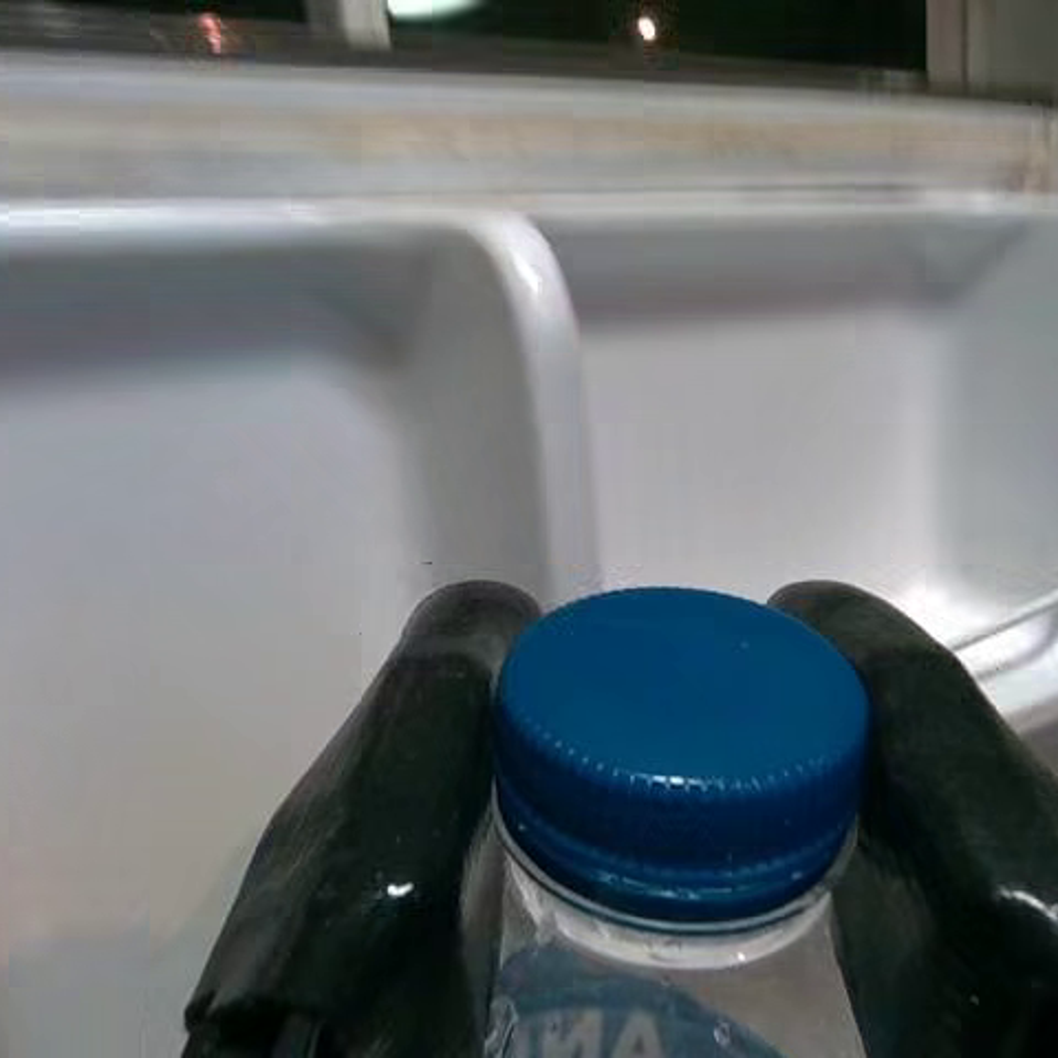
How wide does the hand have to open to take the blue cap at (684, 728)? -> 2.7 cm
